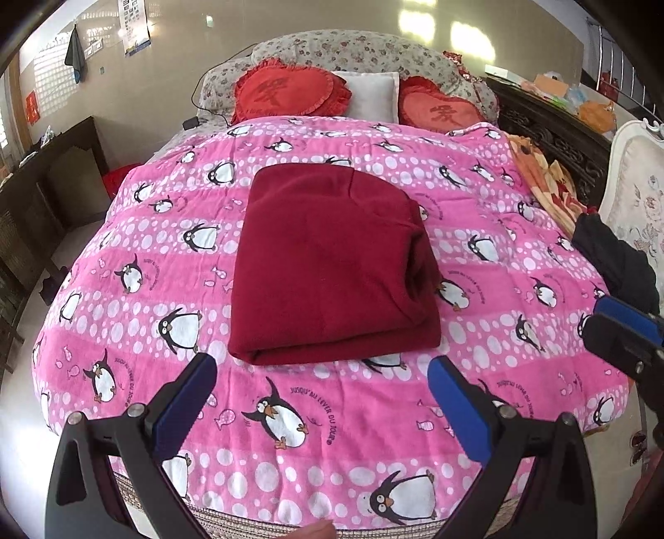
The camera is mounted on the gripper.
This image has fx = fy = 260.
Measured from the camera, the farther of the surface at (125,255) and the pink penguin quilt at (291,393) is the surface at (125,255).
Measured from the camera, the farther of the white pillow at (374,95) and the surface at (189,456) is the white pillow at (374,95).
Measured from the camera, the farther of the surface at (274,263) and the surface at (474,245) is the surface at (474,245).
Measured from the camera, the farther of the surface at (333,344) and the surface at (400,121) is the surface at (400,121).
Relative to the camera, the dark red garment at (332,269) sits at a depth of 21cm.
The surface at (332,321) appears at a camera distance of 19cm.
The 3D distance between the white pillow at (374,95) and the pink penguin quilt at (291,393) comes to 92cm.
